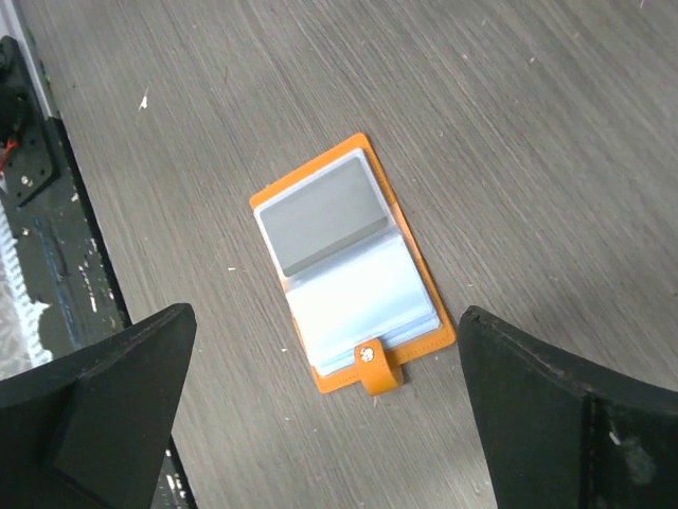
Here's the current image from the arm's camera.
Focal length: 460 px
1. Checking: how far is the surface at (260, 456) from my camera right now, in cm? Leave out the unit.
33.8
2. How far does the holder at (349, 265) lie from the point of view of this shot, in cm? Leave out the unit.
30.9
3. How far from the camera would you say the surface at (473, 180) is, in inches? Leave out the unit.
11.7
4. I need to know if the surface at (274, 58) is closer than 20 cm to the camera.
No.
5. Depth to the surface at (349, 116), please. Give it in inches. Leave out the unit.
13.3
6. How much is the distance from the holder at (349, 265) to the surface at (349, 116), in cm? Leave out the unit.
11.3
